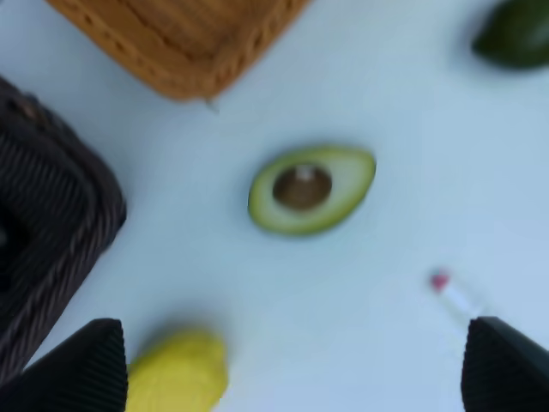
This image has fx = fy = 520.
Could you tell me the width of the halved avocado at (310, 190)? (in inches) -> 3.2 in
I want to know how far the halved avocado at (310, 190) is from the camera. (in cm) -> 33.8 cm
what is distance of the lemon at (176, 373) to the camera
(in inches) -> 13.2 in
